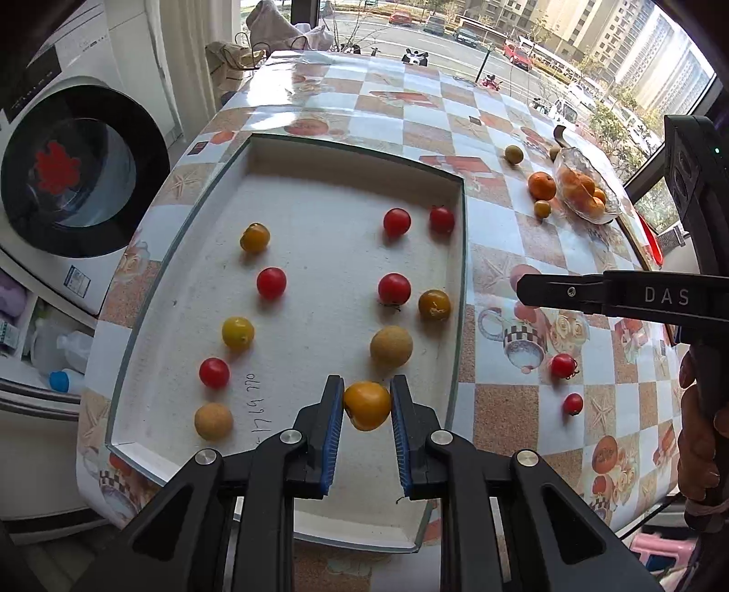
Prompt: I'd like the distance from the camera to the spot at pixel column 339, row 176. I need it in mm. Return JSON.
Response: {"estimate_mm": 246}

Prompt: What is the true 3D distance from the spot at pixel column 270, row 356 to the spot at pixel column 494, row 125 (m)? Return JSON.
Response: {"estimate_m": 0.457}

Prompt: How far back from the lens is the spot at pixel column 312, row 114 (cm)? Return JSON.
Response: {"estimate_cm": 28.8}

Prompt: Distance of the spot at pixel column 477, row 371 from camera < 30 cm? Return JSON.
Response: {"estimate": true}

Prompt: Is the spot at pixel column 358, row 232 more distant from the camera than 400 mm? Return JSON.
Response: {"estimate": false}

